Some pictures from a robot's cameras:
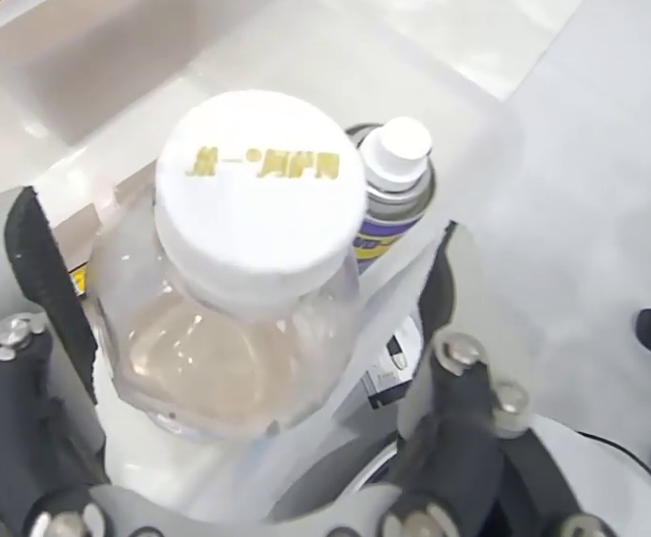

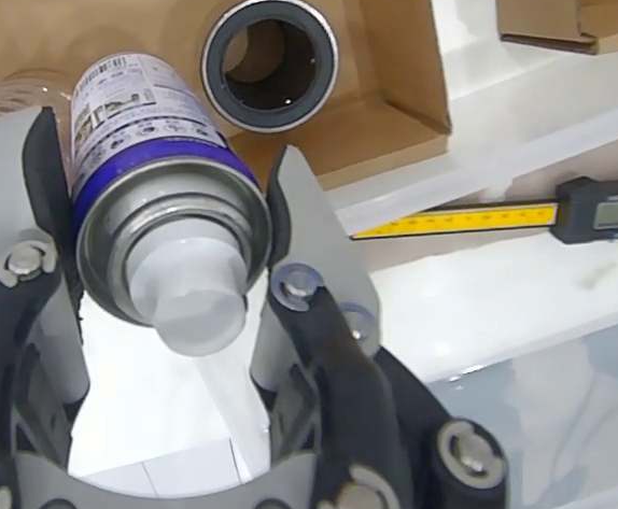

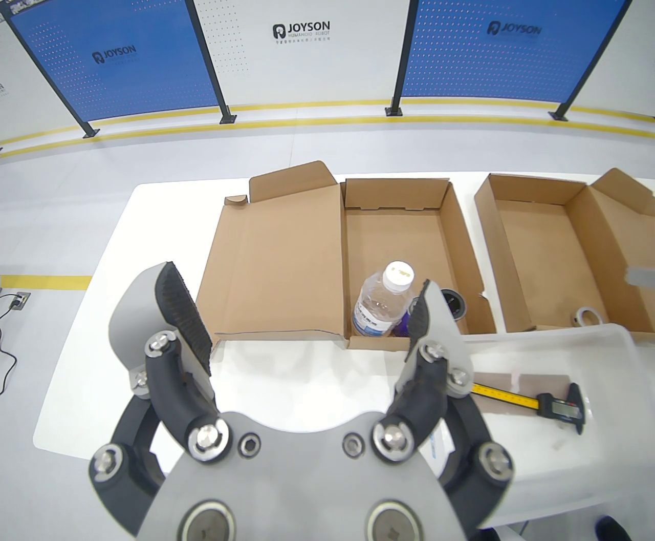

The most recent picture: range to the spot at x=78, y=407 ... 39 centimeters
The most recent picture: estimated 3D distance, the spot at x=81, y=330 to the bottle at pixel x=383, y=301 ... 56 centimeters
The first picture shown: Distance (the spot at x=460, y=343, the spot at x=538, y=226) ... 125 centimeters
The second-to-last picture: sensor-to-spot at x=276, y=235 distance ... 12 centimeters
